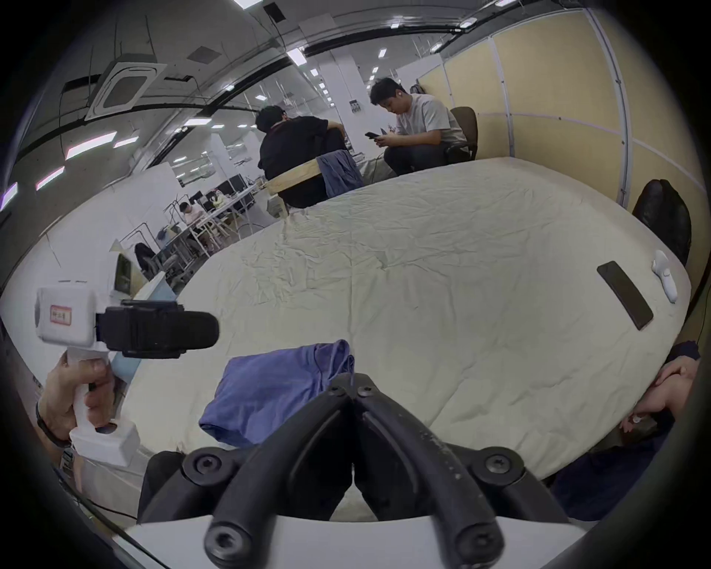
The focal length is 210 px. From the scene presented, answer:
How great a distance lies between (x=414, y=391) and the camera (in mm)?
246

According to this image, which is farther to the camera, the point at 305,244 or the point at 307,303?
the point at 305,244

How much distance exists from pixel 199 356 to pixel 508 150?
2.15 meters

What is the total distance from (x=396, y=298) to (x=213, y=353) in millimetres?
471

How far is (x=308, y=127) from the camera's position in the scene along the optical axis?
98.5cm

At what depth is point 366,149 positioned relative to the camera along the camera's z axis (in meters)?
5.42

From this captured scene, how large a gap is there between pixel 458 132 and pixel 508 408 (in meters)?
1.59

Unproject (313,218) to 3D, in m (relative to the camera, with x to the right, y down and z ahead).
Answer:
(-0.191, -0.297, 0.895)

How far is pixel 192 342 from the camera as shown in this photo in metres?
0.15

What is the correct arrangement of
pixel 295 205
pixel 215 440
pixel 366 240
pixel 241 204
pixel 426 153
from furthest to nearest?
pixel 241 204 > pixel 295 205 > pixel 426 153 > pixel 366 240 > pixel 215 440

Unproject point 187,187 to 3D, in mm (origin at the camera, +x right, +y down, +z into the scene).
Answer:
(-5534, -3221, 4963)

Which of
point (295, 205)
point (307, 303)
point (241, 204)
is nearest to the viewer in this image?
point (307, 303)

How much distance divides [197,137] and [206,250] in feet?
18.10

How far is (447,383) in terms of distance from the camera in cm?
23.7

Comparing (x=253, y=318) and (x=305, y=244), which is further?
(x=305, y=244)

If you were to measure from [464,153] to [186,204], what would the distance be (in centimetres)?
470.1

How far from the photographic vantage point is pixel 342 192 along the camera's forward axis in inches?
43.59

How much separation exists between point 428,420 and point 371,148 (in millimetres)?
6712

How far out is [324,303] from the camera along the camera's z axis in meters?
0.44

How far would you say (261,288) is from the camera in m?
0.59

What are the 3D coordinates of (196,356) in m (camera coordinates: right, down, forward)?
(-0.448, 0.200, 0.458)

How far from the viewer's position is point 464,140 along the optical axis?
1097mm

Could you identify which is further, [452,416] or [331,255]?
[331,255]
